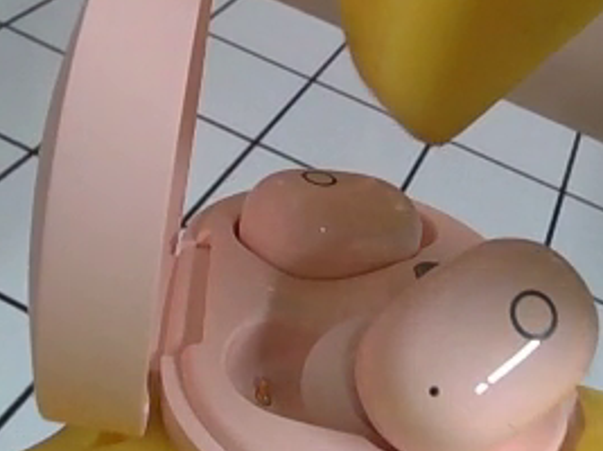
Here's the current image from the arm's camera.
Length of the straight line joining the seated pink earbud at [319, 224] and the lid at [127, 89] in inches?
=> 1.4
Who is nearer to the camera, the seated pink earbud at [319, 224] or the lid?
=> lid
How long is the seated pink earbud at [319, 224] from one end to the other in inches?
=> 0.8
